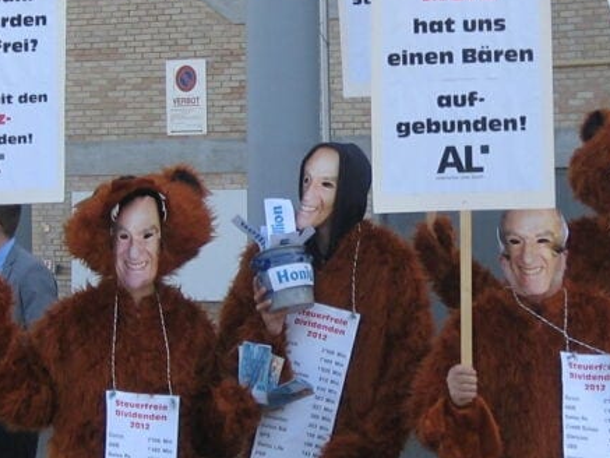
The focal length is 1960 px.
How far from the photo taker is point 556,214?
5533mm

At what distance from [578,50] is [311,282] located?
1586 centimetres

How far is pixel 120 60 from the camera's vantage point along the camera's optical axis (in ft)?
80.9

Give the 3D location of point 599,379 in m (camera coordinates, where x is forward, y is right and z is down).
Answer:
(5.39, 0.81, 0.41)

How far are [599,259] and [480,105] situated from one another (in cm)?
79

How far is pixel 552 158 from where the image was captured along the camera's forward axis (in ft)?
17.9

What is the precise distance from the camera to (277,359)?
5.80 meters

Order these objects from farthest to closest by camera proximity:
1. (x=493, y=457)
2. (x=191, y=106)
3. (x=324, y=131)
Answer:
(x=191, y=106)
(x=324, y=131)
(x=493, y=457)

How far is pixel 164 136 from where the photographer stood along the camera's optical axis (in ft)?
80.3

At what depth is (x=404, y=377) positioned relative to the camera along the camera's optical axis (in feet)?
19.4

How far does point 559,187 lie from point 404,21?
15564 mm

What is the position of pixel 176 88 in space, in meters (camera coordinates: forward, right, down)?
(24.27, -1.58, -1.73)

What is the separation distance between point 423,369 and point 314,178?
0.76m

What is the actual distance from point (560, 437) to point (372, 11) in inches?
50.4

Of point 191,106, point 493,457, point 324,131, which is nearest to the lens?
point 493,457

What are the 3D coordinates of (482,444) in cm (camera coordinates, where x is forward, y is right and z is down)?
(522, 47, 57)

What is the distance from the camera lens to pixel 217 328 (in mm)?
6000

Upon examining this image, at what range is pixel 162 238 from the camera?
588 centimetres

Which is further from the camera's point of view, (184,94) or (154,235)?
(184,94)

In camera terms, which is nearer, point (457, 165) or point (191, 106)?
point (457, 165)

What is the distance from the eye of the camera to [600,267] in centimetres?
601

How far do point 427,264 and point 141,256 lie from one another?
2.85ft
